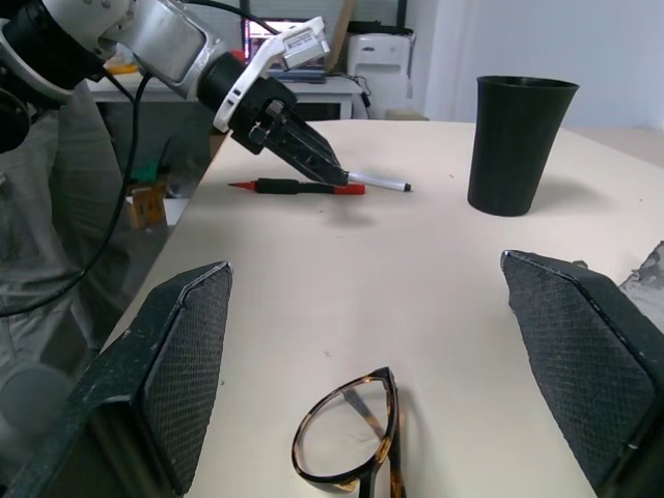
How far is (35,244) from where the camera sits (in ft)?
2.75

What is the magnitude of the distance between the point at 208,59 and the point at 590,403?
1.113ft

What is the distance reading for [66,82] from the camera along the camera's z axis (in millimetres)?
315

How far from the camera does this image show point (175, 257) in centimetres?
30.1

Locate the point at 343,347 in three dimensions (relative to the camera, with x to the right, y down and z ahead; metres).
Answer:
(0.008, 0.055, 0.223)

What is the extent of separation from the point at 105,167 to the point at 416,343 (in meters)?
0.90

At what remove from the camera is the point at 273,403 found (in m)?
0.19

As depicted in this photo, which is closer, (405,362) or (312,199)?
(405,362)

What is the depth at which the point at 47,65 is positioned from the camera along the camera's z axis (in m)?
0.30

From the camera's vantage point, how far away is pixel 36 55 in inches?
11.56

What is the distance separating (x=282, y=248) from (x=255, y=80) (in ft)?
0.43

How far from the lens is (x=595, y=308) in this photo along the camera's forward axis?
69 mm

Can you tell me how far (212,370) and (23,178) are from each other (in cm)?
91.5

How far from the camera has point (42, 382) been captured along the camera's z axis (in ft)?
1.16

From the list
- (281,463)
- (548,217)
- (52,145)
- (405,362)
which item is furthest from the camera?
(52,145)

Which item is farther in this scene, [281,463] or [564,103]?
[564,103]

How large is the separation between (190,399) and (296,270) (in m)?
0.22

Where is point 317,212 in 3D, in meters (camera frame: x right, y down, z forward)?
(-0.011, -0.031, 0.378)

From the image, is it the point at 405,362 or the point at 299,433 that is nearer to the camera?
the point at 299,433

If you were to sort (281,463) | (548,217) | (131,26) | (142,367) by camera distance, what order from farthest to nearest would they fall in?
(548,217), (131,26), (281,463), (142,367)

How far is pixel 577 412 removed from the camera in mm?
73

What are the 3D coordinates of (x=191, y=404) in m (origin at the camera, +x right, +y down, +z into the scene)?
(-0.024, 0.028, 0.071)

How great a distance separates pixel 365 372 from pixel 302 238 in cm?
15.0
